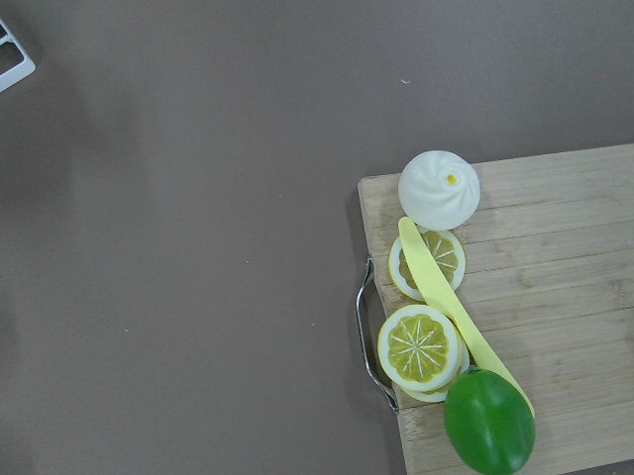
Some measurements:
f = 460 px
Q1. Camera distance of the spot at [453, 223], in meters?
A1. 0.332 m or so.

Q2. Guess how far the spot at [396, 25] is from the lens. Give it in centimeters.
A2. I'd say 40.2 cm.

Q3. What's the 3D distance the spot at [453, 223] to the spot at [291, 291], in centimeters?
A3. approx 13.1 cm

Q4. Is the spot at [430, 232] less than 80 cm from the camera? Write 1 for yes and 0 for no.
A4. 1

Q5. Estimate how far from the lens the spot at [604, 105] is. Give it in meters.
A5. Depth: 0.404 m.

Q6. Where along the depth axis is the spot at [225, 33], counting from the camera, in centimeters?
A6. The depth is 38.9 cm.

